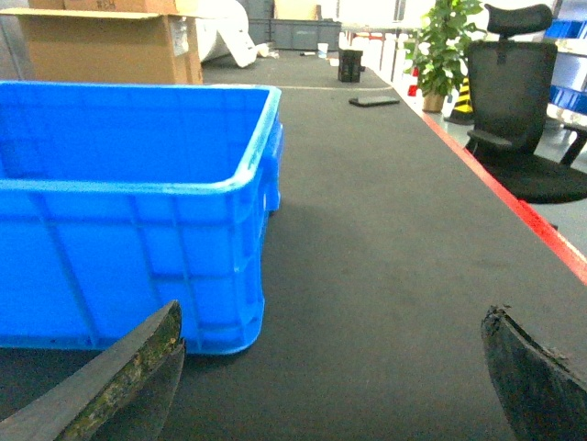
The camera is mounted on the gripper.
Point to the red edge strip, then give the depth in cm. Don't guess: give 'missing' if it isn't shown.
[514, 207], 59.4 cm
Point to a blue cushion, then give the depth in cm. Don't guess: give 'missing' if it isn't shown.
missing
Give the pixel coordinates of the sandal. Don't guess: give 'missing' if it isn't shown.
missing
